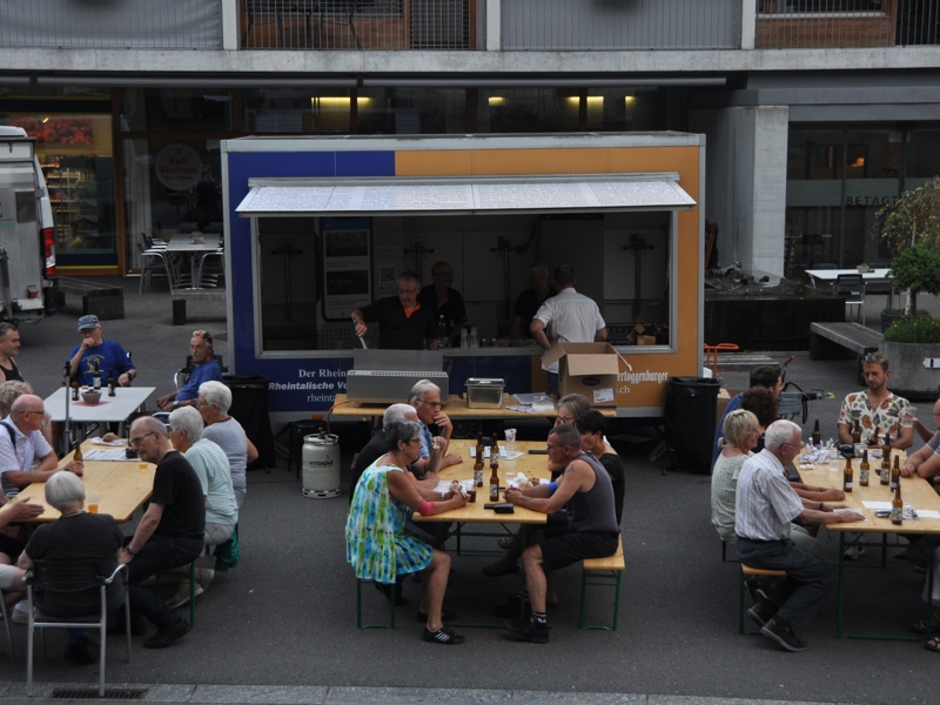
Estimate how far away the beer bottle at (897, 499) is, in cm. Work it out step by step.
Edge pixels: (898, 479), (897, 525)
Physical size ≈ 27.8 cm
Size in pixels = √((898 − 897)² + (525 − 479)²) = 46 px
Focal length ≈ 1270 px
Depth = focal length × physical size / size in pixels = 1270 × 27.8 / 46 = 767.5 cm
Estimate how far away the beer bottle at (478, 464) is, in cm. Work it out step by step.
Edge pixels: (478, 438), (478, 489)
Physical size ≈ 34.3 cm
Size in pixels = 489 − 438 = 51 px
Depth = focal length × physical size / size in pixels = 1270 × 34.3 / 51 = 854.1 cm
